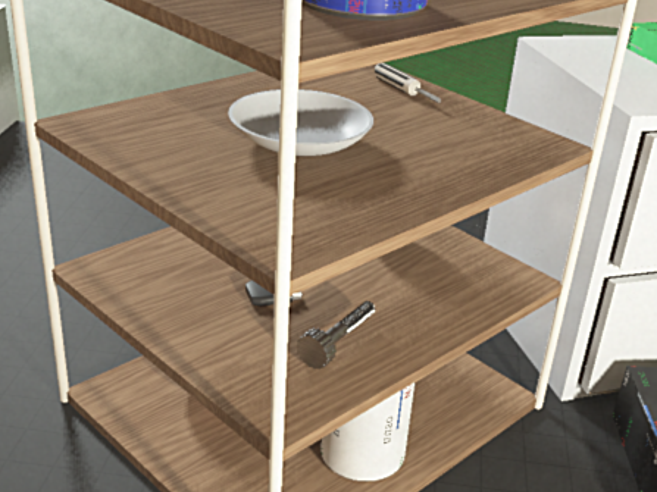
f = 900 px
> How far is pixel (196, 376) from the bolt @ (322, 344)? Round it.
Looks like 0.10 meters.
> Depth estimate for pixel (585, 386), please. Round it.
Pixel (585, 386) sits about 0.87 meters away.
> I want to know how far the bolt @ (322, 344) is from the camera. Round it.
The depth is 0.66 meters.
